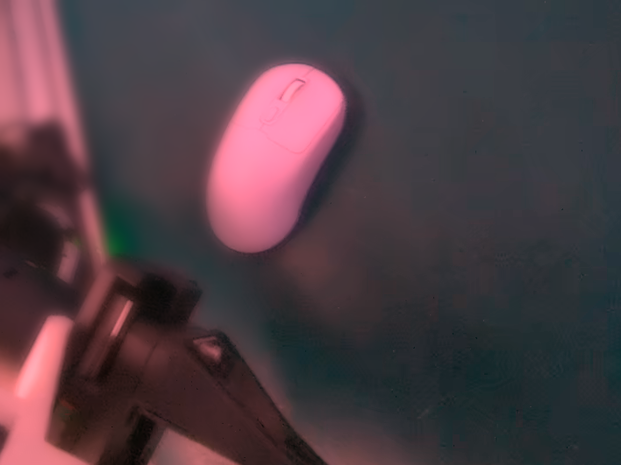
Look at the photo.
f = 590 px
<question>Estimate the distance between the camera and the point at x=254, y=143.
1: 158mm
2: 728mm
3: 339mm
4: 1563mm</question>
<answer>3</answer>
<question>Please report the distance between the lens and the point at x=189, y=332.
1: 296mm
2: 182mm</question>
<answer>2</answer>
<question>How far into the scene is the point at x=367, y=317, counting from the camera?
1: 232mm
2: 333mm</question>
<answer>2</answer>
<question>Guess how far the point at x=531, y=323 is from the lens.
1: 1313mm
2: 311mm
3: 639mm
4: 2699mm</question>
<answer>2</answer>
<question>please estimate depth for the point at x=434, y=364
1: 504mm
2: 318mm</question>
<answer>2</answer>
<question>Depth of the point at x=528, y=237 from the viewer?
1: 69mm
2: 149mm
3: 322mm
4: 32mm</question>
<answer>3</answer>
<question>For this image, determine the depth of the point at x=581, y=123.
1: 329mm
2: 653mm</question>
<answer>1</answer>
